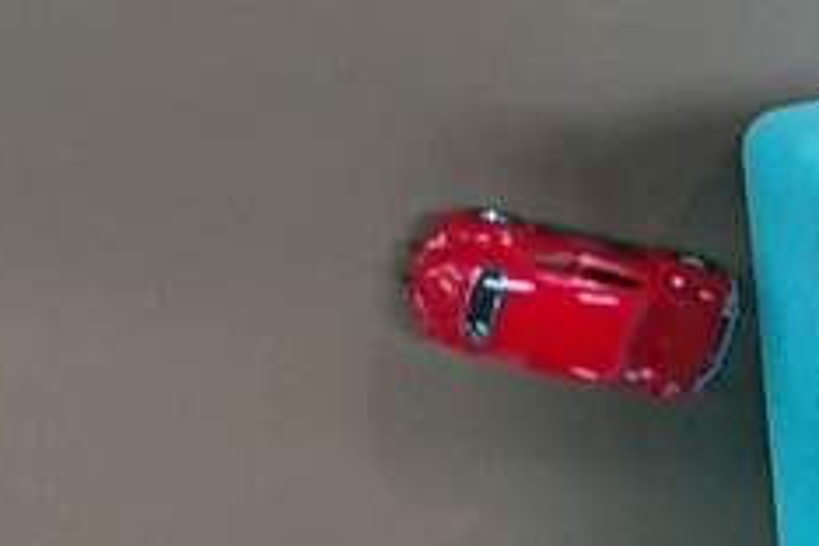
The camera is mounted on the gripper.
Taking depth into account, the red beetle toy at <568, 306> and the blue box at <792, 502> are 10.7 cm apart.
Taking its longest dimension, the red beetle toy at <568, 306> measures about 11.0 cm.
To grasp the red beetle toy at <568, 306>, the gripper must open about 4.6 cm.
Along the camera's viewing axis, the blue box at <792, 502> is 45.3 cm out.
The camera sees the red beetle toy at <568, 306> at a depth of 43.1 cm.
